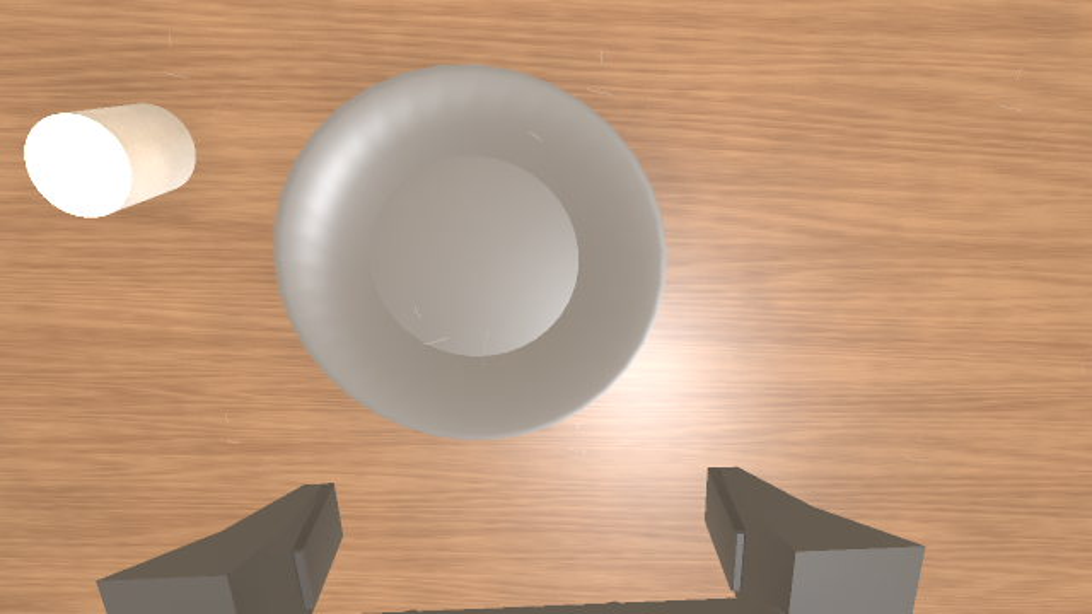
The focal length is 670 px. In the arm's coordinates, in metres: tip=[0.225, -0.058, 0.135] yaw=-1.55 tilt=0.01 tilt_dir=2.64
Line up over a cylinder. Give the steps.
Cylinder: at (108, 157)
Spot straight below the gripper: (528, 330)
Offset right in the image ≈ -0.128 m
Offset up in the image ≈ 0.081 m
Image right, in the arm's axes = (cos(yaw), sin(yaw)) = (cos(-1.55), sin(-1.55)) = (0.021, -1.000)
Image up, in the arm's axes = (-sin(yaw), cos(yaw)) = (1.000, 0.021)
Move = offset right × image right + offset up × image up = -0.128 × (0.021, -1.000) + 0.081 × (1.000, 0.021) = (0.078, 0.130) m
Target = tip + move = (0.225, -0.058) + (0.078, 0.130) = (0.303, 0.072) m
Length of the move = √(0.078² + 0.130²) = 0.152 m
Already lined up (within 0.02 m)? 0.152 ≥ 0.02, so no
